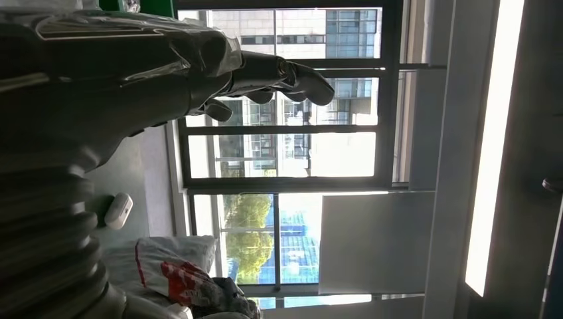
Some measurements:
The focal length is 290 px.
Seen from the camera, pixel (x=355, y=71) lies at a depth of 2.16m.
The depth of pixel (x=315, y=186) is 2.39m.
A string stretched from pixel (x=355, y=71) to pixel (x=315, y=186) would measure 0.96m.
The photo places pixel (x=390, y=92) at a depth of 2.17m.
